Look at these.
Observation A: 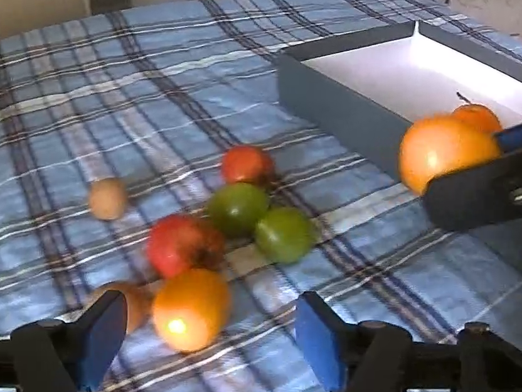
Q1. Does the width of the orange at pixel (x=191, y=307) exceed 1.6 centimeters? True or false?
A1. true

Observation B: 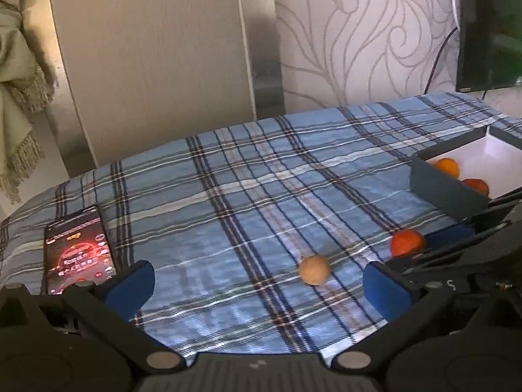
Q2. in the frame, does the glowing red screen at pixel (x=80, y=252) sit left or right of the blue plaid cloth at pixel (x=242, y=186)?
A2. left

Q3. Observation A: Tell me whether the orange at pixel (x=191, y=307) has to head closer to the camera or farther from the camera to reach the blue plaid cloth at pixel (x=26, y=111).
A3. farther

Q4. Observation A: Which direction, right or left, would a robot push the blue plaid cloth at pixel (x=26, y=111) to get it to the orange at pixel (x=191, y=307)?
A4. right

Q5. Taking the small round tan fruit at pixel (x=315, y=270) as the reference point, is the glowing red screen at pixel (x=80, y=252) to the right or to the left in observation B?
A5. left

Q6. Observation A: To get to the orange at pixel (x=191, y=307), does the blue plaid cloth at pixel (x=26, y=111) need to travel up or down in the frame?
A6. down

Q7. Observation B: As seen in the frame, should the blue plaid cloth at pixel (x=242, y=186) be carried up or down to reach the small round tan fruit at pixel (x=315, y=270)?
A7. down

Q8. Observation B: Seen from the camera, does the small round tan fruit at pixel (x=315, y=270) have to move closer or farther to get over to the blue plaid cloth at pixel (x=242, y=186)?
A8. farther

